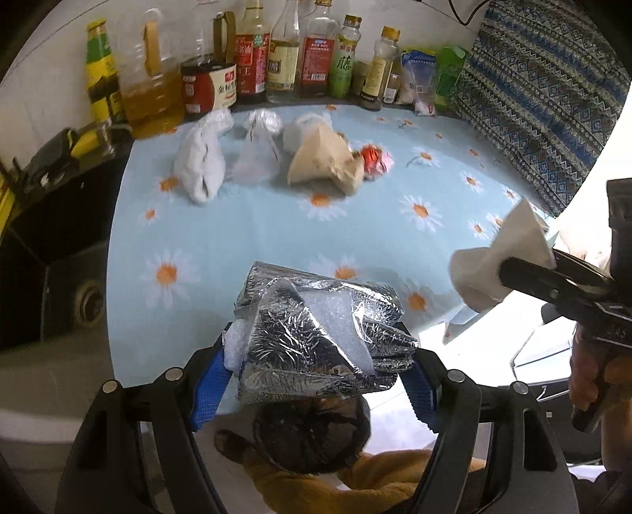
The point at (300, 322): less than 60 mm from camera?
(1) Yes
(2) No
(2)
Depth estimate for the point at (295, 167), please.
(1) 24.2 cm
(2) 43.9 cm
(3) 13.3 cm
(1)
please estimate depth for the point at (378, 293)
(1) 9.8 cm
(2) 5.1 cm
(1)
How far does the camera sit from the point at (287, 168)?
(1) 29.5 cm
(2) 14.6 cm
(1)
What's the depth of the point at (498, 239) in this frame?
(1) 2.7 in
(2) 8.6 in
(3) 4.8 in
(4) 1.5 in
(3)
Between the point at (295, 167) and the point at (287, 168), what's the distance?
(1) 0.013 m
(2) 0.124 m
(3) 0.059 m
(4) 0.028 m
(3)
